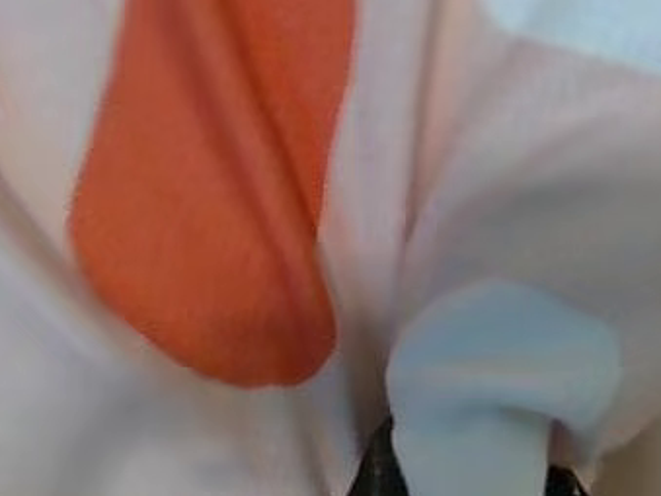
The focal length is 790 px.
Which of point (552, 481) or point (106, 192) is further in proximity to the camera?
point (106, 192)

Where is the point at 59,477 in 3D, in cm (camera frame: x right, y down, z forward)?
(-3.2, 2.7, 9.3)

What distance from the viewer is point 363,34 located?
0.09 meters

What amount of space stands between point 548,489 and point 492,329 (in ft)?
0.05

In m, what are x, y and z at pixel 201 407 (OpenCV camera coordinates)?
(-0.015, 0.019, 0.094)

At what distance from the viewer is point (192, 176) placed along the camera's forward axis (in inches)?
3.76

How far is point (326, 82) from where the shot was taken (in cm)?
9.3

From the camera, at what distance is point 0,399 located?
0.310 feet

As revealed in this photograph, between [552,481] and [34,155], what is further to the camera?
[34,155]

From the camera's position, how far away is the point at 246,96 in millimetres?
95

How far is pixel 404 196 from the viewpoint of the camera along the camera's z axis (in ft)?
0.29

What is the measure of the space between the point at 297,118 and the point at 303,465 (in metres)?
0.04

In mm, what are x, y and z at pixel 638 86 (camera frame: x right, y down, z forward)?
(30, -16, 77)

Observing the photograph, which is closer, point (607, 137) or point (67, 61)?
point (607, 137)

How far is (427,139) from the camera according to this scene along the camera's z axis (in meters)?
0.09

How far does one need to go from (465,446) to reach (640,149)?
1.30 inches

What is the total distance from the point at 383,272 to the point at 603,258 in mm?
26

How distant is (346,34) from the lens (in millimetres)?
93

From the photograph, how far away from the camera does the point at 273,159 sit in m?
0.09
